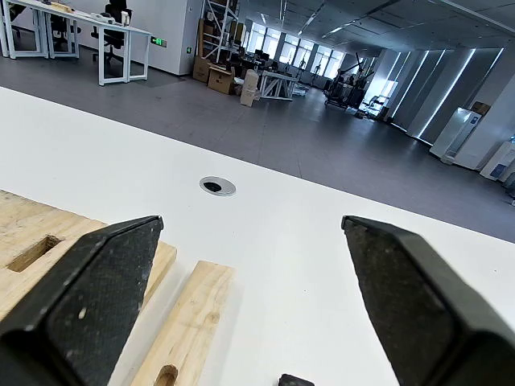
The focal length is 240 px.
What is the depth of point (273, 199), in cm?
39.9
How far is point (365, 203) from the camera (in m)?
0.48
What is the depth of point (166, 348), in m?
0.16
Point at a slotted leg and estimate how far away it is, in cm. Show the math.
Location: (189, 322)
Endpoints: (166, 319), (211, 343)
Size in the image = sqrt((211 - 166)^2 + (343 - 319)^2) = 51 px
Actual size ≈ 3.6 cm
Depth = focal length * actual size / size in the image = 240 * 3.6 / 51 = 16.9 cm
